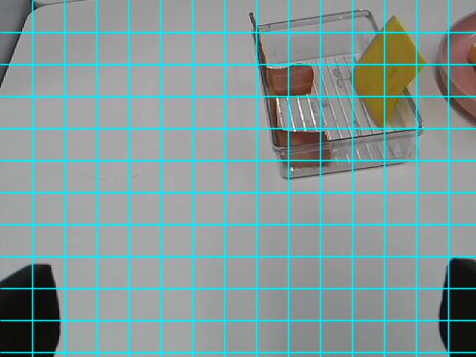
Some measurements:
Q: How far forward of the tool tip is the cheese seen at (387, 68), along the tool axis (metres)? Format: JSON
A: {"result_m": 0.373}
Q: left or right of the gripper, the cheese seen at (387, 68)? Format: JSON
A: {"result": "right"}
